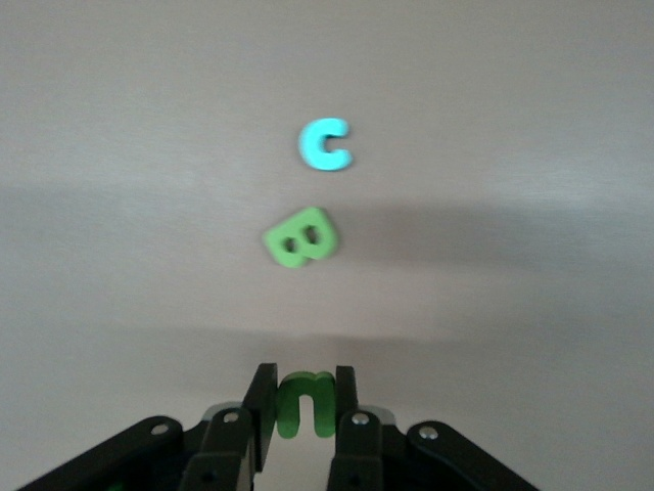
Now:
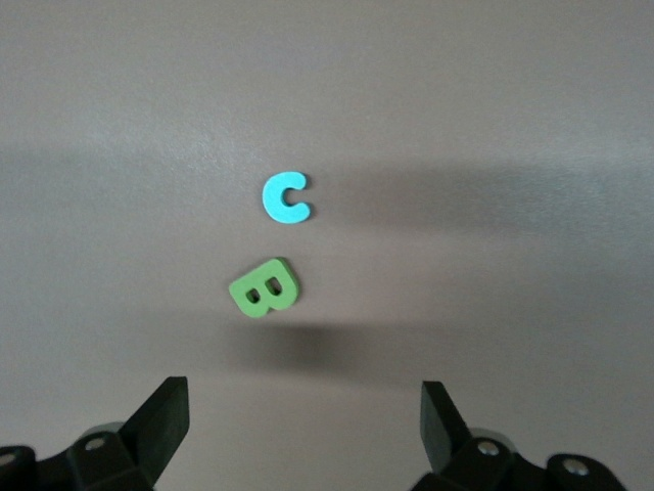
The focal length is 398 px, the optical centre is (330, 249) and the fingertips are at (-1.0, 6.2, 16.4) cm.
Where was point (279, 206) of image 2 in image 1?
[317, 152]
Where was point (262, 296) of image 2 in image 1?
[297, 245]
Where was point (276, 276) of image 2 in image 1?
[313, 225]
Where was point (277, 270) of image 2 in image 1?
[314, 218]
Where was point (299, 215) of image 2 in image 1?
[339, 160]
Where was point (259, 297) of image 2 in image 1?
[295, 247]
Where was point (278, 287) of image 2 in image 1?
[315, 237]
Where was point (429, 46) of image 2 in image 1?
out of view
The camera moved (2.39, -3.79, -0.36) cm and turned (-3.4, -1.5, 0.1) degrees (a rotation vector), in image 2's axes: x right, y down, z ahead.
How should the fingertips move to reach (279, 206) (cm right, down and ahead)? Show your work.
Same point in image 1: (317, 152)
Lens distortion: small
With the camera's turn undone = (317, 152) rotated by (3.4, 1.5, -0.1) degrees = (327, 127)
Parallax in y = 127 - 206 = -79 px
Pixels from centre = 127 - 249 = -122 px
Depth = (focal length * move down - pixels from centre * move ahead) / parallax = (398 * (-3.79) - (-122) * (-0.36)) / (-79) = (-1508.42 - 43.92) / (-79) = -1552.34 / (-79) = 19.6 cm
Right of the camera = (x - centre x) * depth / focal length = (279 - 330) * 19.6 / 398 = -2.5 cm
Down from the camera = (y - centre y) * depth / focal length = (206 - 249) * 19.6 / 398 = -2.1 cm
Offset = (right, down, depth) - fingertips = (-2.5, -2.1, 19.6) - (-1.0, 6.2, 16.4) = (-1.5, -8.3, 3.2) cm
Between the fingers? no
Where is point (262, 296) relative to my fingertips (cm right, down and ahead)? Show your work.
Same point in image 1: (297, 245)
Lens distortion: small
With the camera's turn undone = (297, 245) rotated by (3.4, 1.5, -0.1) degrees = (307, 221)
Parallax in y = 221 - 296 = -75 px
Pixels from centre = 221 - 249 = -28 px
Depth = (focal length * move down - pixels from centre * move ahead) / parallax = (398 * (-3.79) - (-28) * (-0.36)) / (-75) = (-1508.42 - 10.08) / (-75) = -1518.5 / (-75) = 20.2 cm
Right of the camera = (x - centre x) * depth / focal length = (262 - 330) * 20.2 / 398 = -3.5 cm
Down from the camera = (y - centre y) * depth / focal length = (296 - 249) * 20.2 / 398 = 2.4 cm
Offset = (right, down, depth) - fingertips = (-3.5, 2.4, 20.2) - (-1.0, 6.2, 16.4) = (-2.5, -3.8, 3.8) cm
Between the fingers? no
